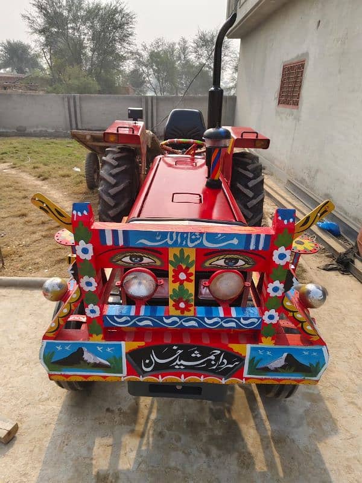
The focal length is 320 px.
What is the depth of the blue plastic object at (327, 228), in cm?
485.5
